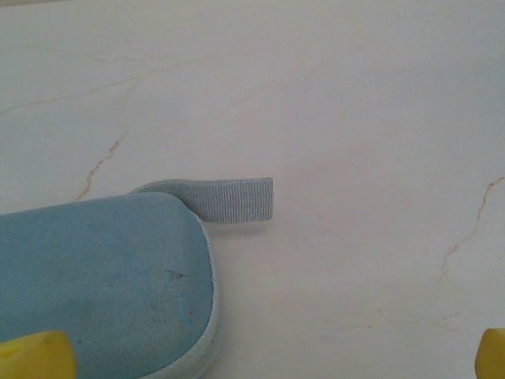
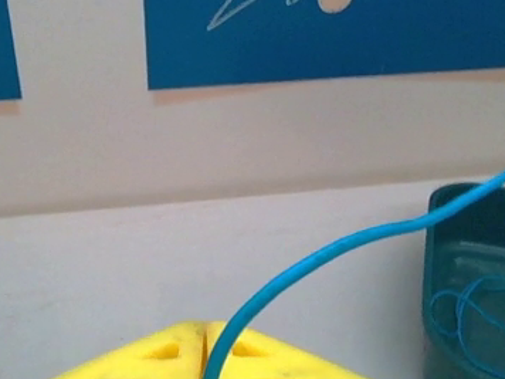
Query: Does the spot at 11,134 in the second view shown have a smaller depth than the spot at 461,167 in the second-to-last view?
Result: No.
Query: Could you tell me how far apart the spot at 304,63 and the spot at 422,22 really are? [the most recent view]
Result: 13.0 centimeters.
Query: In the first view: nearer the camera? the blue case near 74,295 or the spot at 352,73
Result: The blue case near 74,295.
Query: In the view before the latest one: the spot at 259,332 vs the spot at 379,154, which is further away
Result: The spot at 379,154.
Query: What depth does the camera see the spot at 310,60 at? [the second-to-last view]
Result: 29.1 centimeters.
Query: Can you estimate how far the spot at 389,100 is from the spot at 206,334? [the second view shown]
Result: 56.5 centimeters.
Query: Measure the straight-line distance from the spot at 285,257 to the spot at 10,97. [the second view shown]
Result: 30.5 centimeters.
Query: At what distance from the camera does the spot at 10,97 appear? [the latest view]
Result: 51.5 centimeters.
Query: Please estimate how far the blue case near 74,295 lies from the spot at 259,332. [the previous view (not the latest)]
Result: 7.0 centimeters.
